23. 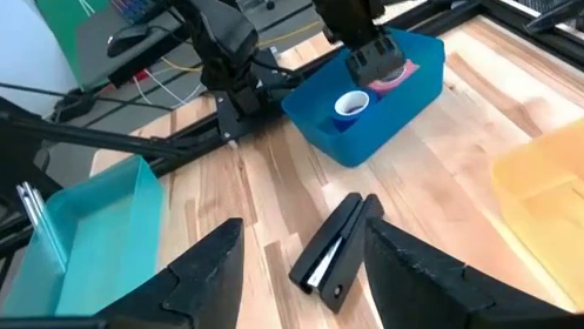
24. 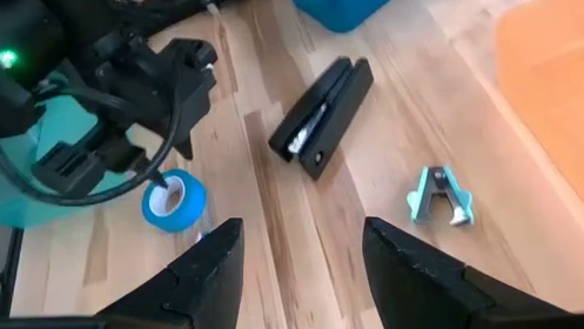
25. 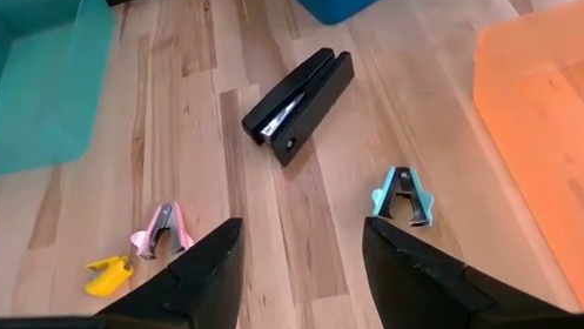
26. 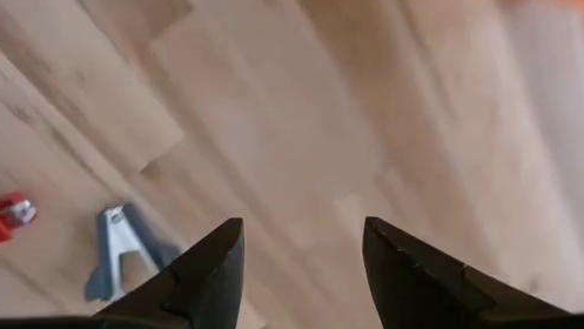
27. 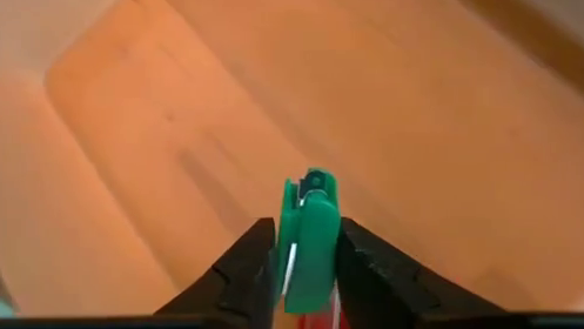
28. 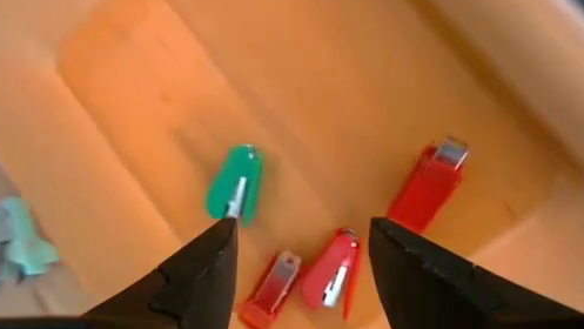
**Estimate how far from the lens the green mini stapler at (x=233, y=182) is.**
Approx. 7.3 in.

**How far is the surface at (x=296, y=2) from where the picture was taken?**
Approx. 7.6 in.

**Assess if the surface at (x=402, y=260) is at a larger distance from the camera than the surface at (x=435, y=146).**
No.

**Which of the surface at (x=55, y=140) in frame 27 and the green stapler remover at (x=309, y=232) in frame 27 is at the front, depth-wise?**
The green stapler remover at (x=309, y=232) in frame 27.

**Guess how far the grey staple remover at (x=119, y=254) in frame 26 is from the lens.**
Approx. 8.8 in.

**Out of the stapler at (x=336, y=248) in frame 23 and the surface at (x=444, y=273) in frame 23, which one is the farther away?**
The stapler at (x=336, y=248) in frame 23.

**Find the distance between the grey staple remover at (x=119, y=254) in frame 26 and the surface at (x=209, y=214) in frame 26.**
Approx. 2.3 in.

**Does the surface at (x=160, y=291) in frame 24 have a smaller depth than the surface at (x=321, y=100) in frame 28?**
Yes.

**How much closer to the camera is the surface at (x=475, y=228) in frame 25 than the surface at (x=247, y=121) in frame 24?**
4.9 in.

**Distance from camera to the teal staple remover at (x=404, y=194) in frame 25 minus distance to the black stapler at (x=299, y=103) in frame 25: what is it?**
Approx. -1.9 in.

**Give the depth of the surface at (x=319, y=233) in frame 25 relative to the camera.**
Approx. 12.5 in.

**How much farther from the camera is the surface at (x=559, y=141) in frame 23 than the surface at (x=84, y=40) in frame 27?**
5.3 in.

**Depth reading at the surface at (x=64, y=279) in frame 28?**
Approx. 8.9 in.

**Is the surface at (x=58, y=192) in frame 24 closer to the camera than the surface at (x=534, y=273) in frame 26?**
Yes.

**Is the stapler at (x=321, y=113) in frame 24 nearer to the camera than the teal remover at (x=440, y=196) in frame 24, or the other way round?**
The teal remover.

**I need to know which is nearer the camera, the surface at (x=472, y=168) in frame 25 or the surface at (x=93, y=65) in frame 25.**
The surface at (x=472, y=168) in frame 25.

